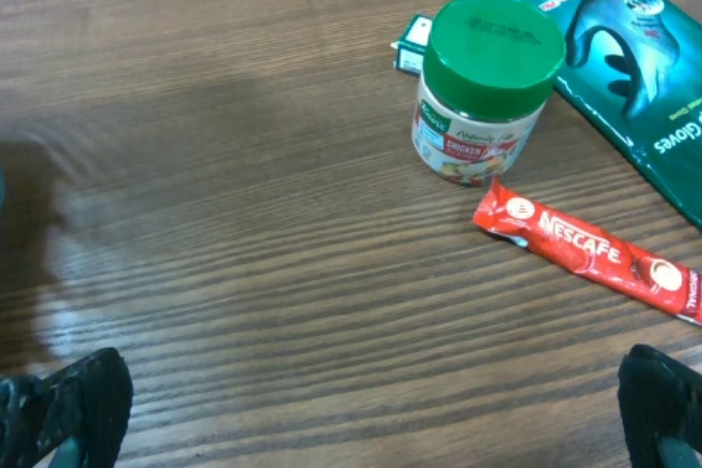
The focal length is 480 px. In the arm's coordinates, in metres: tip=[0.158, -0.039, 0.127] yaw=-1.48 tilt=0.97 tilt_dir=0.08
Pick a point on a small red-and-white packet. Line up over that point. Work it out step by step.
Small red-and-white packet: pixel (573, 242)
Where the gripper would land: (368, 428)
Offset right in the picture ≈ 0.107 m
Offset up in the picture ≈ 0.090 m
Picture right, in the arm's axes = (cos(yaw), sin(yaw)) = (cos(-1.48), sin(-1.48)) = (0.091, -0.996)
Picture up, in the arm's axes = (-sin(yaw), cos(yaw)) = (0.996, 0.091)
Move = offset right × picture right + offset up × picture up = 0.107 × (0.091, -0.996) + 0.090 × (0.996, 0.091) = (0.099, -0.098) m
New position = tip + move = (0.158, -0.039) + (0.099, -0.098) = (0.257, -0.137) m
Length of the move = √(0.099² + (-0.098)²) = 0.139 m
Lined up already (within 0.02 m)? 0.139 ≥ 0.02, so no
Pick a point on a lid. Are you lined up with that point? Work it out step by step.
Lid: pixel (495, 52)
Where the gripper would land: (368, 428)
Offset right in the picture ≈ 0.055 m
Offset up in the picture ≈ 0.155 m
Picture right, in the arm's axes = (cos(yaw), sin(yaw)) = (cos(-1.48), sin(-1.48)) = (0.091, -0.996)
Picture up, in the arm's axes = (-sin(yaw), cos(yaw)) = (0.996, 0.091)
Move = offset right × picture right + offset up × picture up = 0.055 × (0.091, -0.996) + 0.155 × (0.996, 0.091) = (0.159, -0.041) m
New position = tip + move = (0.158, -0.039) + (0.159, -0.041) = (0.317, -0.080) m
Length of the move = √(0.159² + (-0.041)²) = 0.164 m
Lined up (within 0.02 m)? 0.164 ≥ 0.02, so no
